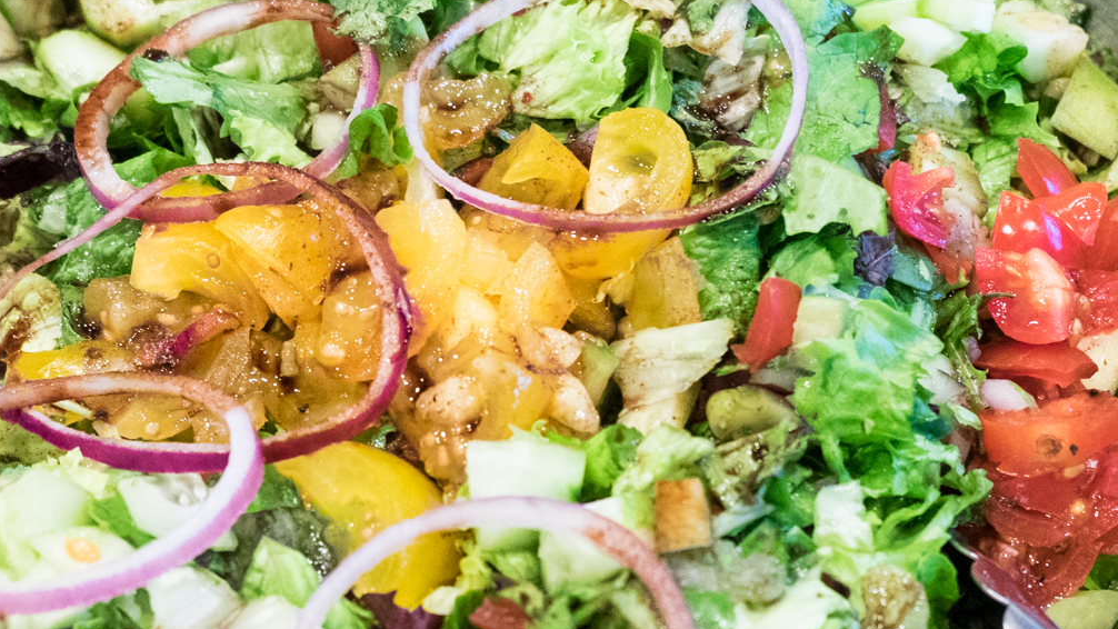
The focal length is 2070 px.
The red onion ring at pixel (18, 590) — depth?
316 millimetres, roughly.
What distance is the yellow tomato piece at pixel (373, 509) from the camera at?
Somewhere near 330 millimetres.
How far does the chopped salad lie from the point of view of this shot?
Approximately 334 millimetres.
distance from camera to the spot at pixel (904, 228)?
Close to 364 millimetres.
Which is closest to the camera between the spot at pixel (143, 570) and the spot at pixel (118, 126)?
The spot at pixel (143, 570) is closer.
